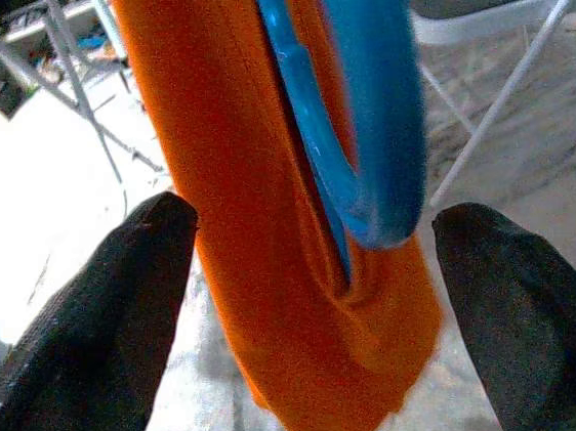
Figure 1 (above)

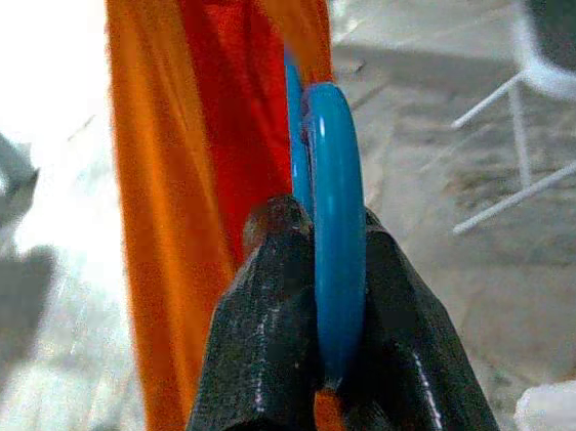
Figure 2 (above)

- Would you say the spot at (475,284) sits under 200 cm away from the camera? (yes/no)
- Yes.
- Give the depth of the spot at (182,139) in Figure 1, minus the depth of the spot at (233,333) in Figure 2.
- 6.3 cm.
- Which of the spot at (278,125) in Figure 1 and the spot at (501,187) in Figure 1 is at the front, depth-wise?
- The spot at (278,125) in Figure 1.
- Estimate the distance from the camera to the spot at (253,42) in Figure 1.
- 11.7 cm.
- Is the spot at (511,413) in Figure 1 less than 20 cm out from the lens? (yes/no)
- Yes.
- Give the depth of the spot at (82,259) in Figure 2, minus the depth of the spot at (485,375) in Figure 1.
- 83.9 cm.
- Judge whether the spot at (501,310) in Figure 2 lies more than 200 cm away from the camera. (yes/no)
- No.
